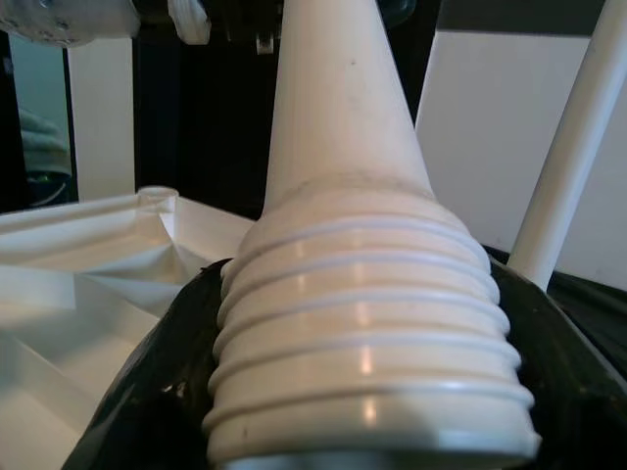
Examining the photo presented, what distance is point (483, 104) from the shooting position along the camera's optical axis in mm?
535

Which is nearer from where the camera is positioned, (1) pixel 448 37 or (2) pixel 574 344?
(2) pixel 574 344

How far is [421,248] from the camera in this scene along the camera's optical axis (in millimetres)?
58

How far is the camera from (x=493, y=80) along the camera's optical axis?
0.526 meters

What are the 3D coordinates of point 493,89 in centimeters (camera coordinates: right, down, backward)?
(24.1, -18.9, -52.7)

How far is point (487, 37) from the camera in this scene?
525mm

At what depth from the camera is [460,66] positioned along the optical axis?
1.804 ft

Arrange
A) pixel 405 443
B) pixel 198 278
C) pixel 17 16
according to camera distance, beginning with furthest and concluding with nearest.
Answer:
pixel 17 16, pixel 198 278, pixel 405 443

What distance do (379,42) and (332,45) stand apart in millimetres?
12

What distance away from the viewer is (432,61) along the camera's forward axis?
0.572 m

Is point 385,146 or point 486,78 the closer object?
point 385,146

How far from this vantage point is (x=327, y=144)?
0.216 ft

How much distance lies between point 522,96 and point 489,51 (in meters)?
0.078

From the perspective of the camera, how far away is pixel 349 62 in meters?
0.075

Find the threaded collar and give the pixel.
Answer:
(367, 343)

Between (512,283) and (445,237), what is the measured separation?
2.0 cm

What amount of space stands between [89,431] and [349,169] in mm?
55

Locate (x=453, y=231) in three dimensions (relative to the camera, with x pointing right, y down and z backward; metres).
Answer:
(0.022, 0.000, -0.062)
